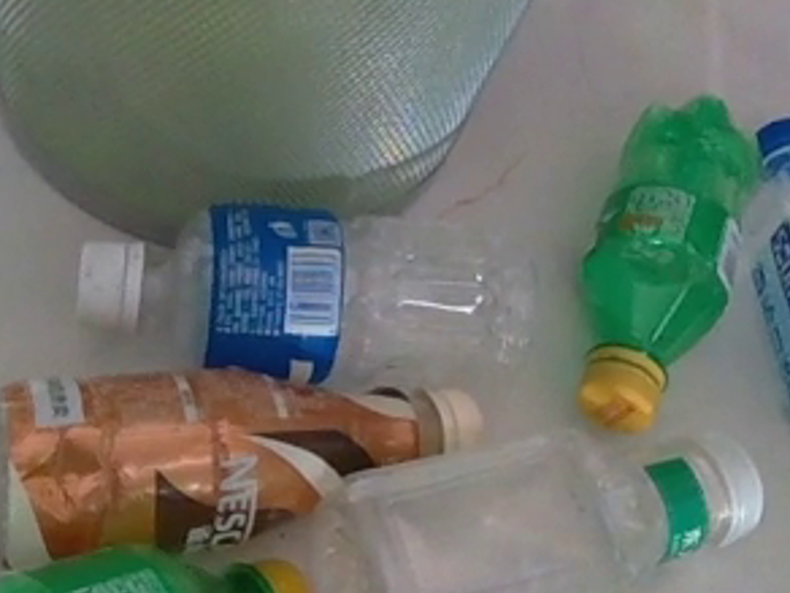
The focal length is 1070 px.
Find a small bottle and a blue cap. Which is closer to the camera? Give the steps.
Small bottle: pixel (290, 293), depth ≈ 36.0 cm
Blue cap: pixel (783, 139), depth ≈ 50.2 cm
Compare the depths: 36.0 < 50.2
Closer: small bottle
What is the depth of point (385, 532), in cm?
31.8
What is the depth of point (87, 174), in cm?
41.1
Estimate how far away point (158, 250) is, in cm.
40.2
